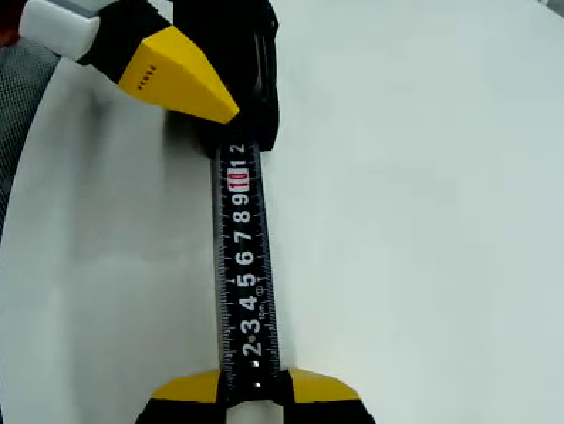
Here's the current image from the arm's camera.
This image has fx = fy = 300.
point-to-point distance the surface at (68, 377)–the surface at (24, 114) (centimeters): 24.1
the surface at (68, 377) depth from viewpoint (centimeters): 11.2
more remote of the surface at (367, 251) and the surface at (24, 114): surface at (24, 114)
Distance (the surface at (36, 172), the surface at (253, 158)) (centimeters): 16.2
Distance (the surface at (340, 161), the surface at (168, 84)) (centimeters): 10.0
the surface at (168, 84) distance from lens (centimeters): 10.2
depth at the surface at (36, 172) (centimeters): 16.2
